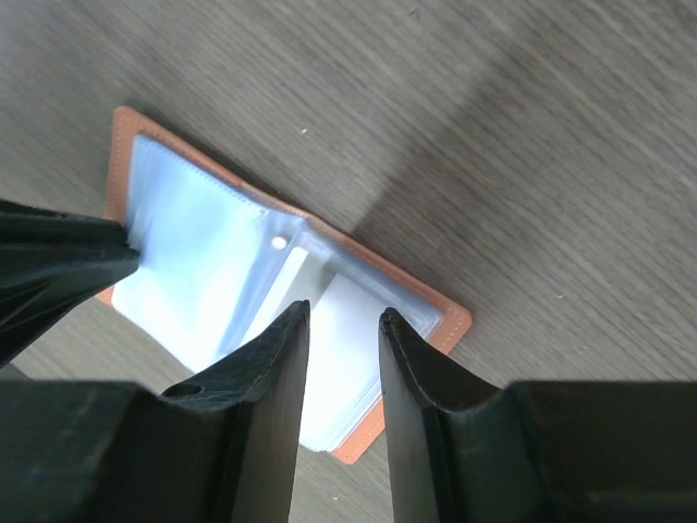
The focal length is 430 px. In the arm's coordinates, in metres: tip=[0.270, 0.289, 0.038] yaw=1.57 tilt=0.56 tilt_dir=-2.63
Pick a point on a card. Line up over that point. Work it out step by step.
Card: at (349, 360)
Where the gripper would land: (352, 296)
Gap right in the image ≈ -0.003 m
Gap up in the image ≈ -0.031 m
Image right, in the arm's axes = (cos(yaw), sin(yaw)) = (cos(1.57), sin(1.57)) = (0.001, 1.000)
Image up, in the arm's axes = (-sin(yaw), cos(yaw)) = (-1.000, 0.001)
Move = gap right · image right + gap up · image up = -0.003 · (0.001, 1.000) + (-0.031) · (-1.000, 0.001) = (0.031, -0.003) m
Goal = tip + move = (0.270, 0.289) + (0.031, -0.003) = (0.301, 0.286) m
Length of the move = √(0.031² + (-0.003)²) = 0.031 m
Lined up before the move (within 0.02 m)? 0.031 ≥ 0.02, so no
